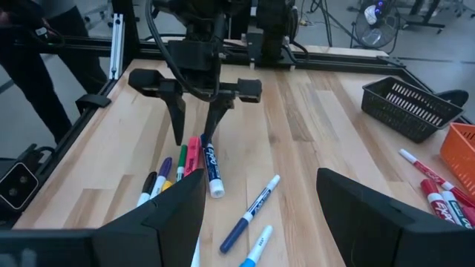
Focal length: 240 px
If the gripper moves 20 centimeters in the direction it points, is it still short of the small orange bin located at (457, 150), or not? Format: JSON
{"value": true}

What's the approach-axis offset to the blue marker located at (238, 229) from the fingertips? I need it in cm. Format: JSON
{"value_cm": 13.2}

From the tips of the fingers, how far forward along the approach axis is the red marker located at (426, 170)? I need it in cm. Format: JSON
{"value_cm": 24.7}

